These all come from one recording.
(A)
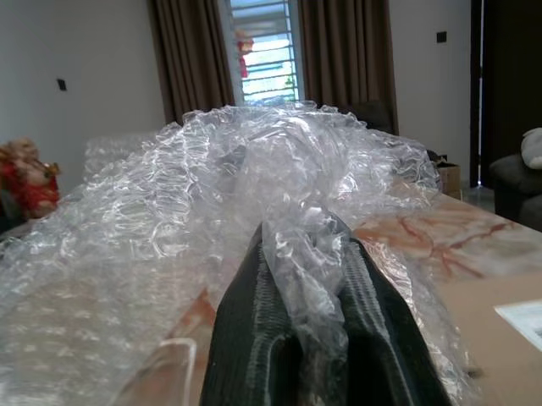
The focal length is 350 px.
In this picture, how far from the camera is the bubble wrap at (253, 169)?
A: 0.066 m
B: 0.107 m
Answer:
B: 0.107 m
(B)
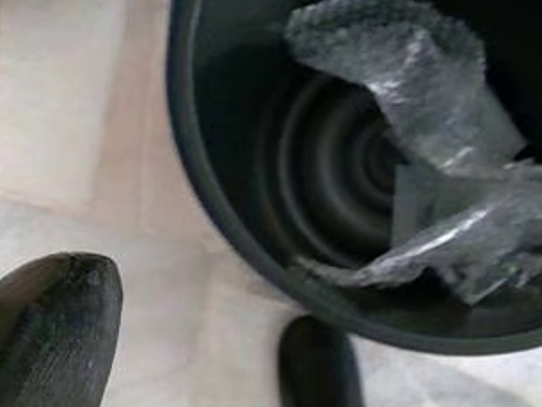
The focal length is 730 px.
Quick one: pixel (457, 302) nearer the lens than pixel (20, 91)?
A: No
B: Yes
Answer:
B: Yes
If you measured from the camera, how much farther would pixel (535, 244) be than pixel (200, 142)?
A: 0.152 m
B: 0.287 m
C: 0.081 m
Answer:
C: 0.081 m
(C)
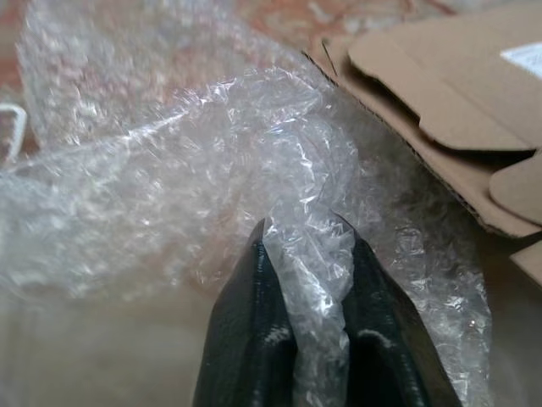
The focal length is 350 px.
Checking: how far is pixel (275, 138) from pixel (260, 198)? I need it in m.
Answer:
0.022 m
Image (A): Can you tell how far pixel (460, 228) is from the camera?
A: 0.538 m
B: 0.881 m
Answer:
A: 0.538 m
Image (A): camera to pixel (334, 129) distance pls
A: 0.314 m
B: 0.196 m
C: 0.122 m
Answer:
C: 0.122 m
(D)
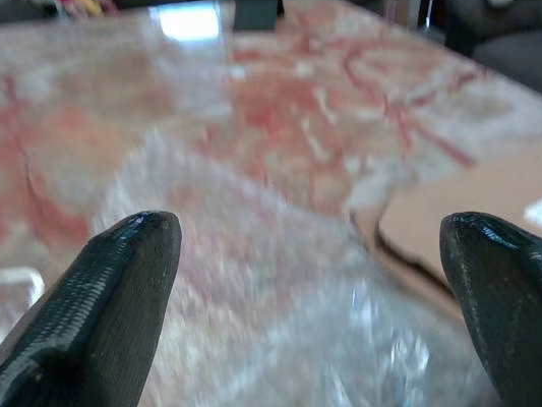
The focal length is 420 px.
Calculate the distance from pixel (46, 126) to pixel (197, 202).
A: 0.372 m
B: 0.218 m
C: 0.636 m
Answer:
B: 0.218 m
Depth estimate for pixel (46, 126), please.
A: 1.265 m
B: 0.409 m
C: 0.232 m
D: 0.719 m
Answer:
B: 0.409 m
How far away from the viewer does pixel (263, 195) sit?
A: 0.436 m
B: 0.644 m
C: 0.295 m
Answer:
C: 0.295 m
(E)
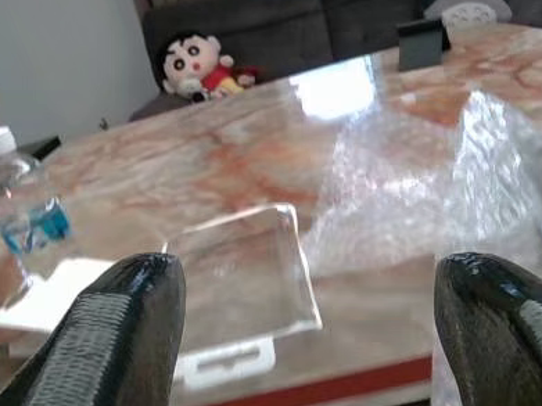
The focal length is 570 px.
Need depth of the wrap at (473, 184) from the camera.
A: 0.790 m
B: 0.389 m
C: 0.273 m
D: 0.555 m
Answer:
C: 0.273 m
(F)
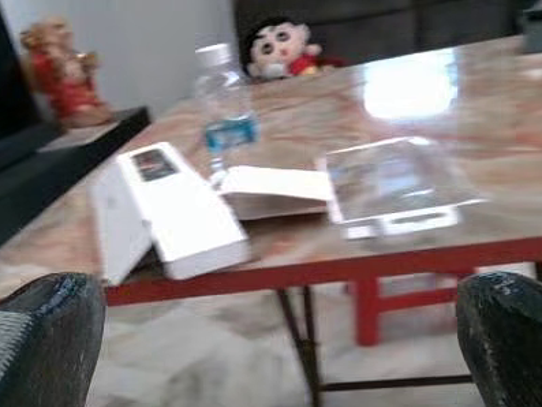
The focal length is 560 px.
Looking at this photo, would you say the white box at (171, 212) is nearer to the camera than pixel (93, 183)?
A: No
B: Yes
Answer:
B: Yes
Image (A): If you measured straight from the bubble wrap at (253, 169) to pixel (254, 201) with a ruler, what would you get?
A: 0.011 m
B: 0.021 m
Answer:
A: 0.011 m
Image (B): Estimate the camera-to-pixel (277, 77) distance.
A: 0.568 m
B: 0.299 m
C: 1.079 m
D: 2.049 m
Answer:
A: 0.568 m
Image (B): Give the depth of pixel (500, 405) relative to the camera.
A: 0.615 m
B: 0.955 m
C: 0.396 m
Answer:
A: 0.615 m
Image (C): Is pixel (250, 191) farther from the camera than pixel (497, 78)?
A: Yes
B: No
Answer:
B: No
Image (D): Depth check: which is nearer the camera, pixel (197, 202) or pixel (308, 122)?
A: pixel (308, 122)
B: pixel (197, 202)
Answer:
B: pixel (197, 202)
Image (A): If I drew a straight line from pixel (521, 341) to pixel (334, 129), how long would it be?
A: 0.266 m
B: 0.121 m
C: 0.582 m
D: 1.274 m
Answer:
A: 0.266 m
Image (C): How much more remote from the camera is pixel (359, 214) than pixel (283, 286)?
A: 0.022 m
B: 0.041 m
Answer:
B: 0.041 m
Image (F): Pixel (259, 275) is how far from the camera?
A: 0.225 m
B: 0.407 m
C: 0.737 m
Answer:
B: 0.407 m
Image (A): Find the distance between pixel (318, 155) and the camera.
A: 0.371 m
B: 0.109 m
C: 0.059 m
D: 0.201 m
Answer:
B: 0.109 m
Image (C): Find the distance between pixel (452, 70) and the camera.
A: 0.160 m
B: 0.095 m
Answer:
A: 0.160 m
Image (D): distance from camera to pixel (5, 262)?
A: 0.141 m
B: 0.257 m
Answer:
B: 0.257 m
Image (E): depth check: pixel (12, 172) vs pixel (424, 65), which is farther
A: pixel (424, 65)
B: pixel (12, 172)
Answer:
A: pixel (424, 65)
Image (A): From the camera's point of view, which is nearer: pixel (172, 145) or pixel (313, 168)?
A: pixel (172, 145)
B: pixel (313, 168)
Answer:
B: pixel (313, 168)
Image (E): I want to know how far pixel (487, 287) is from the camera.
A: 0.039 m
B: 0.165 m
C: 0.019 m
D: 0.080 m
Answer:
D: 0.080 m
